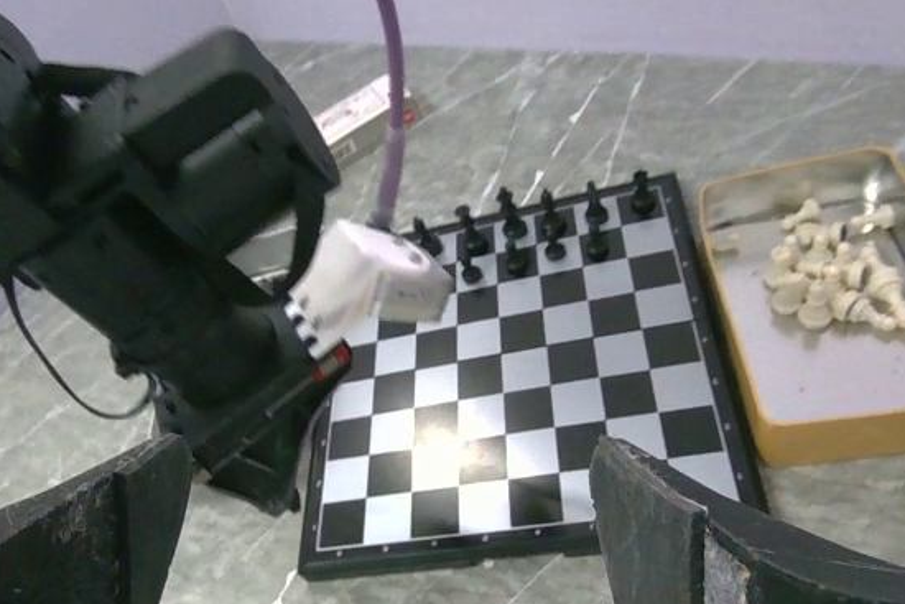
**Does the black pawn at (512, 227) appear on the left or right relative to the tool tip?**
Right.

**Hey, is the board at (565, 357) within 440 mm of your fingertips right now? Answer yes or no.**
Yes.

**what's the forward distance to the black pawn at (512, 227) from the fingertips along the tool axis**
~354 mm.

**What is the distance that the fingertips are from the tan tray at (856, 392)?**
~373 mm.

